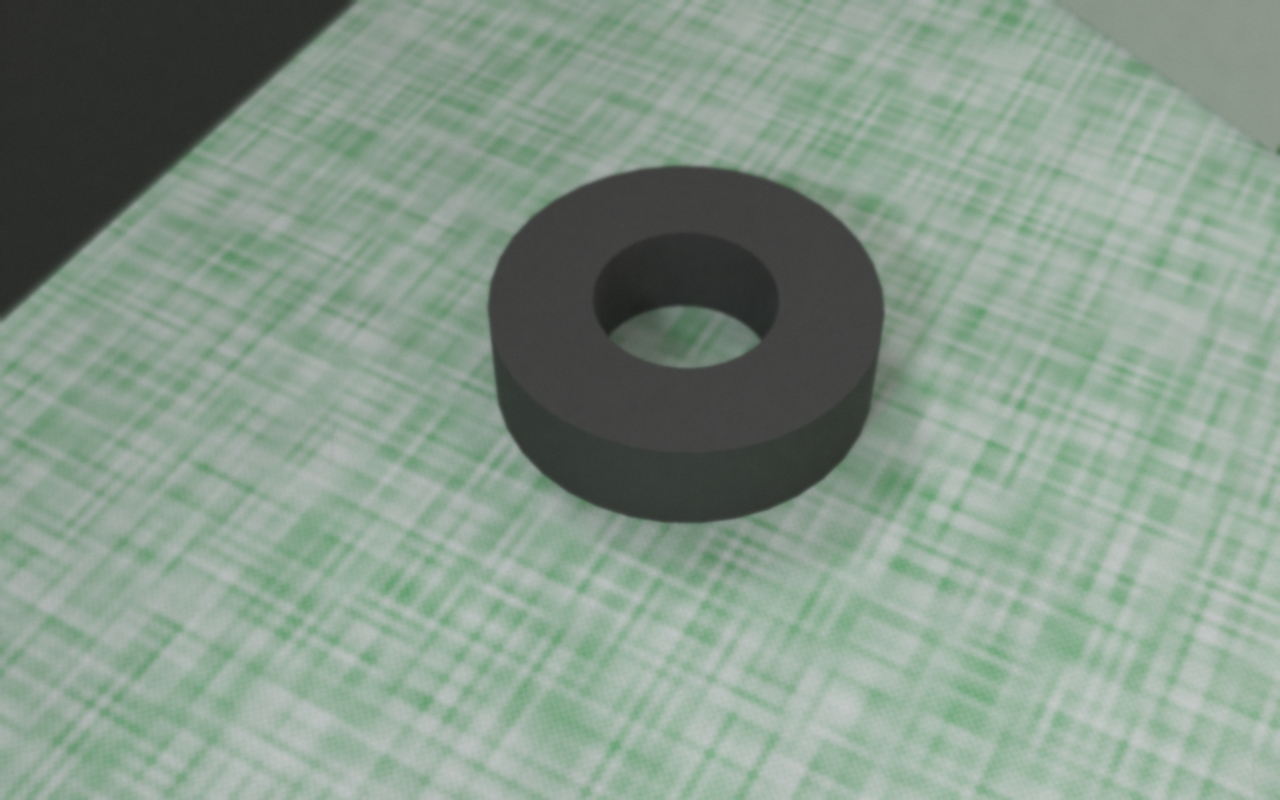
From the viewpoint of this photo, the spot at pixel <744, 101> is 34.7 cm away.
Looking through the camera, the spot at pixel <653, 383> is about 27.1 cm away.
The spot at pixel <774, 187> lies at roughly 30.1 cm from the camera.
